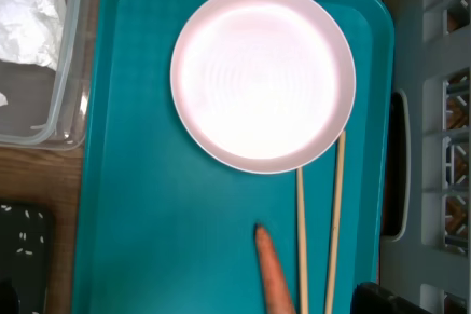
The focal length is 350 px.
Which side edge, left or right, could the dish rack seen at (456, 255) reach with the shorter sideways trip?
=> right
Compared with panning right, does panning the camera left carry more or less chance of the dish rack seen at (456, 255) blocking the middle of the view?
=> less
